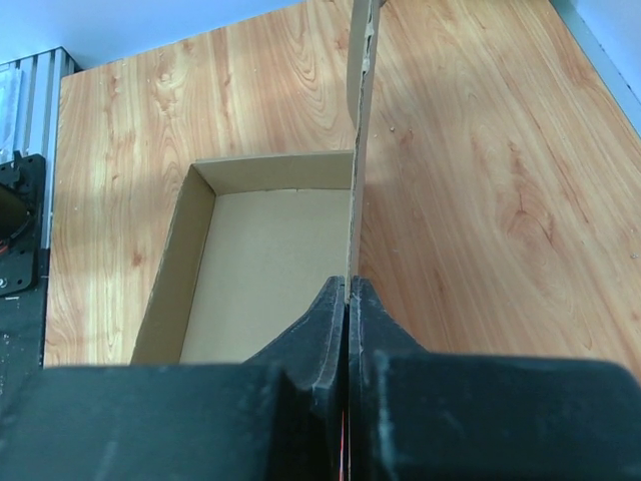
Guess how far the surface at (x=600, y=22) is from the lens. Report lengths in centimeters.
Roughly 50.8cm.
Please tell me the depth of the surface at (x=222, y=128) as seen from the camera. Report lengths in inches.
Roughly 22.5in.
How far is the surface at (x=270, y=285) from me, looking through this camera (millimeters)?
Roughly 465mm.
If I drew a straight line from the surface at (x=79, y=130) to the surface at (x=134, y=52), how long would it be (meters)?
Roughly 0.194m.
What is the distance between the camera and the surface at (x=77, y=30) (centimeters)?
Roughly 68.4cm.
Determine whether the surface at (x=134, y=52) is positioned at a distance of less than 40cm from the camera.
Nope.
